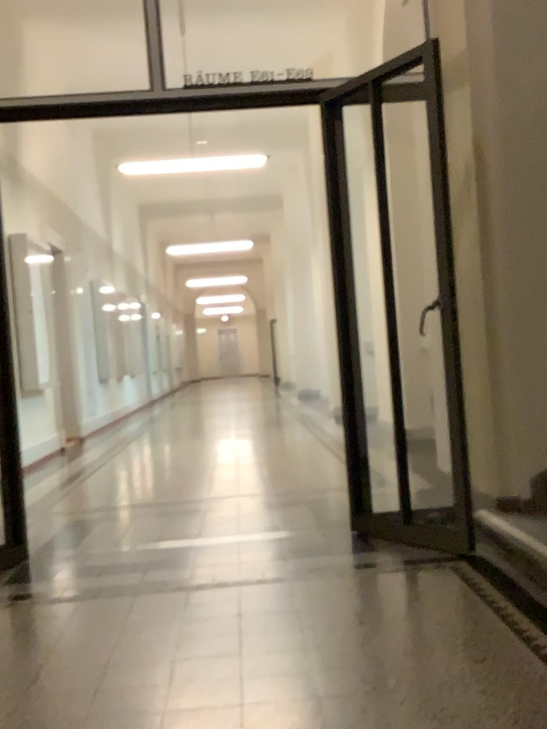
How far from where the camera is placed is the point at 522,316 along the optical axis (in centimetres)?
401

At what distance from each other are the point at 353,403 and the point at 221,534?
893 mm

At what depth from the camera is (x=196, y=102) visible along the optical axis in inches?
180

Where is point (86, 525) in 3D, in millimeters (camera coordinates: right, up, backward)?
(-966, -834, -4847)

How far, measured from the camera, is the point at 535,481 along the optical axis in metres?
4.05

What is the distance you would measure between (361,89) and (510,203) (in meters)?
0.88

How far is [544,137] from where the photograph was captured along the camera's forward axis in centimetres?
398

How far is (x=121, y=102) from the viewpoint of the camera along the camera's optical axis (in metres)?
4.57

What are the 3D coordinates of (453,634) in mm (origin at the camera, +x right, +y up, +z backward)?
(545, -818, -2827)

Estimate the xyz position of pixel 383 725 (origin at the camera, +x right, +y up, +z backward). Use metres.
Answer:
(0.26, -0.85, -2.19)

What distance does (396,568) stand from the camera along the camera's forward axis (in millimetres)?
3652

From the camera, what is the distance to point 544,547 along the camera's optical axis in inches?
124

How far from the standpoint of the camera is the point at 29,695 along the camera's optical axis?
8.45 ft

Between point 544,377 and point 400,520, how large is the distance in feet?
3.00

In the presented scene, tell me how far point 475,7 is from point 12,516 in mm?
3003

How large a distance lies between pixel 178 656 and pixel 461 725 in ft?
3.20

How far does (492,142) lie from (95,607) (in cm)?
250

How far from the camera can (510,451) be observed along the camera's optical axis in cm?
407
